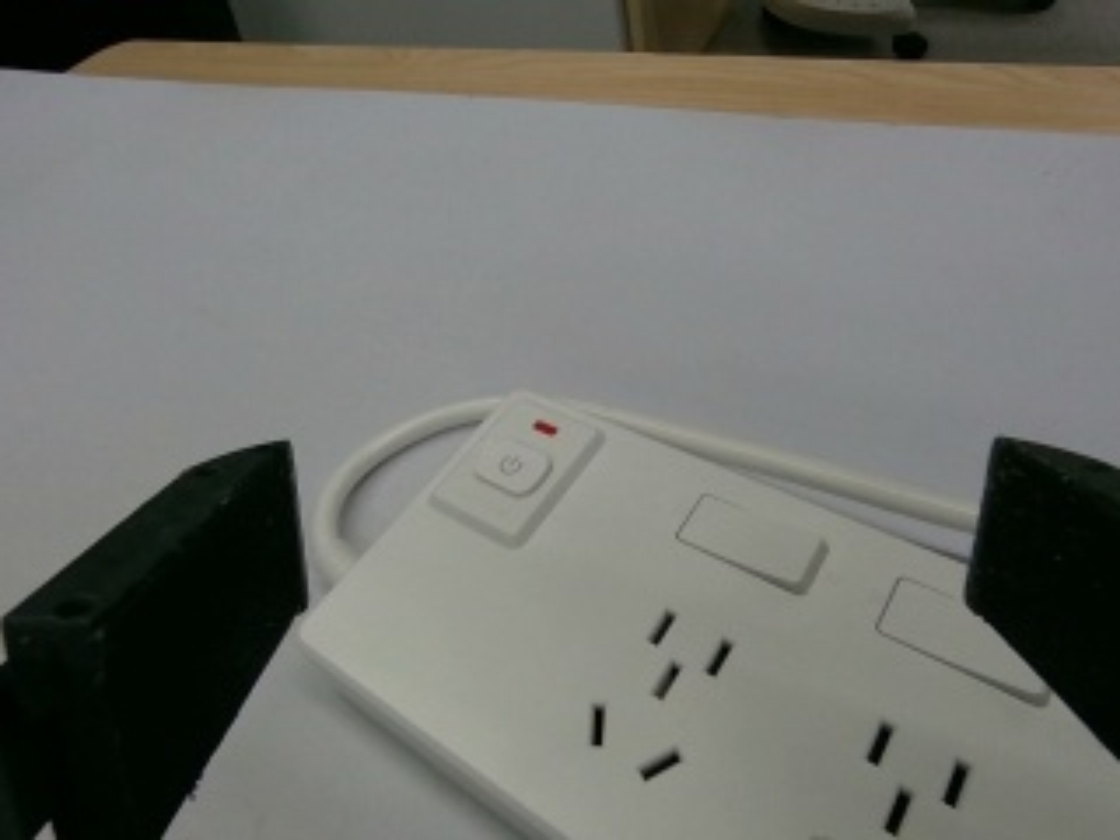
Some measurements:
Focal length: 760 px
* **camera depth of the power strip near (666, 656):** 14.9 cm
* **the switch near (768, 547) longest dimension:** 2.9 cm
